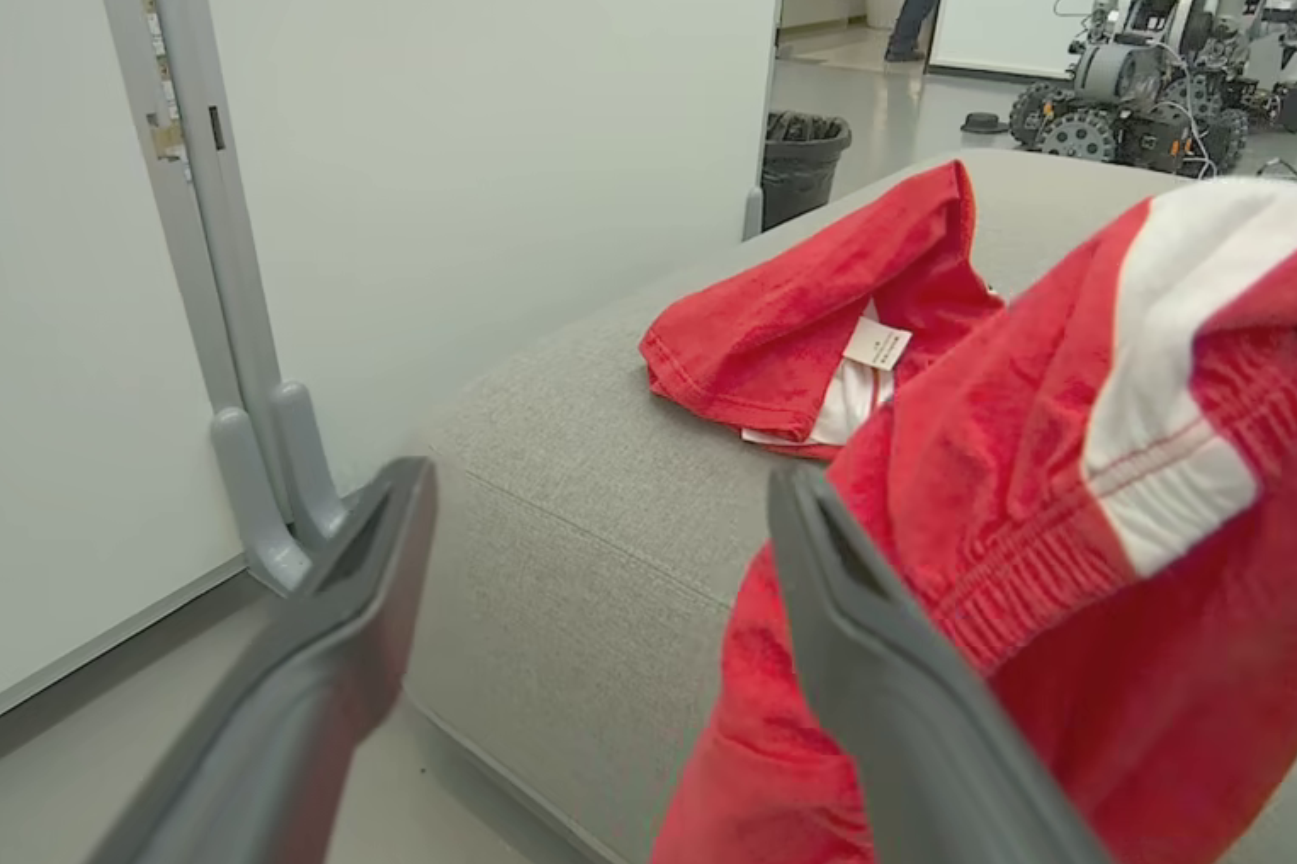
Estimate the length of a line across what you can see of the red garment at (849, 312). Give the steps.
Physical size ≈ 17.6 cm
Opposite edges: (680, 403), (968, 249)
Size in the image = √((968 − 680)² + (403 − 249)²) = 327 px
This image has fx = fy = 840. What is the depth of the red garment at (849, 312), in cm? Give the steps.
Distance = focal length × physical size ÷ size in the image = 840 × 17.6 ÷ 327 = 45.2 cm
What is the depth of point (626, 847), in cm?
50.4
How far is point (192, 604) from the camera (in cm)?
89.3
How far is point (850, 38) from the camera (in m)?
4.477
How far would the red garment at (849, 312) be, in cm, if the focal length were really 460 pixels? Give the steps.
Distance = focal length × physical size ÷ size in the image = 460 × 17.6 ÷ 327 = 24.8 cm
